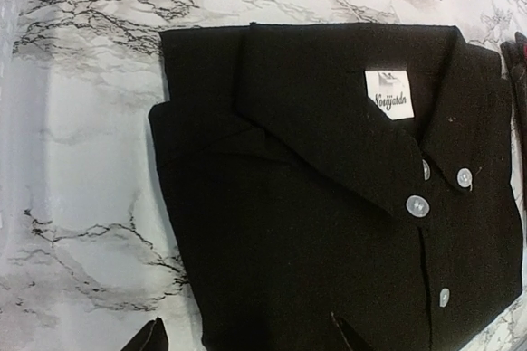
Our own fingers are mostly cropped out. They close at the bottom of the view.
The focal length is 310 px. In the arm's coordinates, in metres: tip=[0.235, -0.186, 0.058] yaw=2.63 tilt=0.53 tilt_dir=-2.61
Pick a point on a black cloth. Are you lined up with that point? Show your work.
Black cloth: at (288, 177)
Going straight down, the gripper lands at: (228, 307)
Offset right in the picture ≈ 0.025 m
Offset up in the picture ≈ 0.053 m
Picture right, in the arm's axes = (cos(yaw), sin(yaw)) = (cos(2.63), sin(2.63)) = (-0.872, 0.490)
Picture up, in the arm's axes = (-sin(yaw), cos(yaw)) = (-0.490, -0.872)
Move = offset right × picture right + offset up × picture up = 0.025 × (-0.872, 0.490) + 0.053 × (-0.490, -0.872) = (-0.048, -0.034) m
New position = tip + move = (0.235, -0.186) + (-0.048, -0.034) = (0.187, -0.220) m
Length of the move = √((-0.048)² + (-0.034)²) = 0.059 m
Lined up (within 0.02 m)? 0.059 ≥ 0.02, so no
